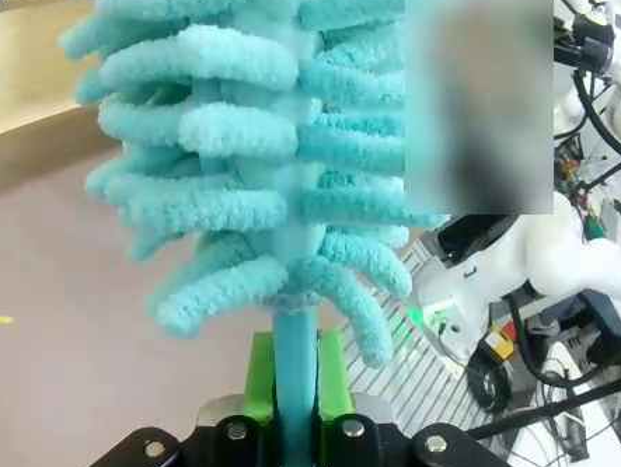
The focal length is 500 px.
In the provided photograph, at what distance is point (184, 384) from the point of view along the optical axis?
24.63 inches

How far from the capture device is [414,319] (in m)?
1.085

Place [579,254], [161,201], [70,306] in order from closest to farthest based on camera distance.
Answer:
[161,201]
[70,306]
[579,254]

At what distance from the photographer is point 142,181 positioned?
0.317ft

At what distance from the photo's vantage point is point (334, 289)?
107mm

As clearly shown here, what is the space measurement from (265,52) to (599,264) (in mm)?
968

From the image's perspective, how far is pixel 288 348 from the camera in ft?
0.373

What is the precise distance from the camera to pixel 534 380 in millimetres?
1174

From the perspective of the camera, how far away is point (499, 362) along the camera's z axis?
1.140 metres

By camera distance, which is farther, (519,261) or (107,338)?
(519,261)

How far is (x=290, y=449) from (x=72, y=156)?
701 millimetres

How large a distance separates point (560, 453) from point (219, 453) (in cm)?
122.0

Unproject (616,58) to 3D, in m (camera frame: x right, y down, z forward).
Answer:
(0.531, -0.308, 0.735)

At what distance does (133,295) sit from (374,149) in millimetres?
618

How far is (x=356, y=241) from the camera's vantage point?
0.108m

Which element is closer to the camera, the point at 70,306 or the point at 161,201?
the point at 161,201

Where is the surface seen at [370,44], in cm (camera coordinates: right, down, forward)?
(1.2, -3.7, 9.3)
